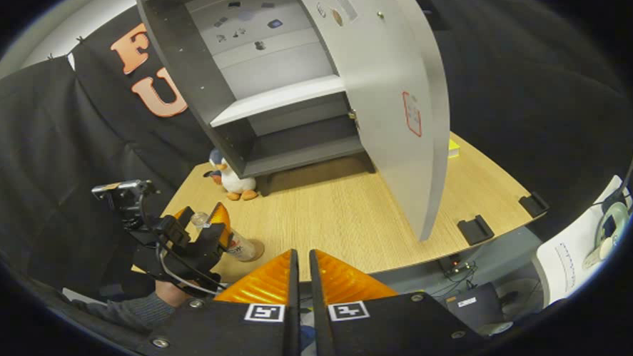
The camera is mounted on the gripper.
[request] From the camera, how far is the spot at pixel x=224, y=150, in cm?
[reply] 63.1 cm.
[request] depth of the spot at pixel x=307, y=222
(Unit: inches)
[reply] 24.9 in.
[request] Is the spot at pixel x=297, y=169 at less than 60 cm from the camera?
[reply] No.
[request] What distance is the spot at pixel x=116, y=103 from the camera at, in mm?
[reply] 760 mm.
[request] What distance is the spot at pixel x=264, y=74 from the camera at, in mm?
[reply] 761 mm.
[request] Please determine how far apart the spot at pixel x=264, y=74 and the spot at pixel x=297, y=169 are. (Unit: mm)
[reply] 440 mm.
